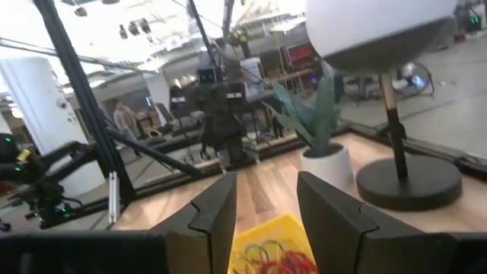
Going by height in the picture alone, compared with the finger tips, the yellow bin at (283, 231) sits lower.
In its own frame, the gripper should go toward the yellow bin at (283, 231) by 0.044 m to the right and 0.193 m down.
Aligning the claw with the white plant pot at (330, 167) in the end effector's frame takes 0.153 m to the right and 0.161 m down.
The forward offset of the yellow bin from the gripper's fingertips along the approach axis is 0.189 m.
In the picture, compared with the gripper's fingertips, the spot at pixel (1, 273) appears lower.
